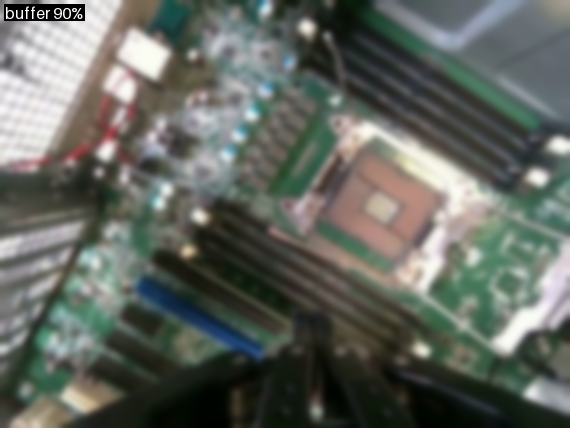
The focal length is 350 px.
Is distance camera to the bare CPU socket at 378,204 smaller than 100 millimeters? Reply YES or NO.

NO

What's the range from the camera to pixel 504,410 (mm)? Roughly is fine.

77 millimeters

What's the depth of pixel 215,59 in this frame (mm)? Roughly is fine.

201 millimeters

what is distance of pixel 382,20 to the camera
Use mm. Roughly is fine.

195 millimeters

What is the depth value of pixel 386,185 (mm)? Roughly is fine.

205 millimeters

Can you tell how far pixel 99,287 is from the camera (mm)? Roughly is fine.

220 millimeters

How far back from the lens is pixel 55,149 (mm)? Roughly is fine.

175 millimeters

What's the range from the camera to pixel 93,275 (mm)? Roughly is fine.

219 millimeters

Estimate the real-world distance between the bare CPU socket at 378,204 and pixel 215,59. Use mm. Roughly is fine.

127 millimeters

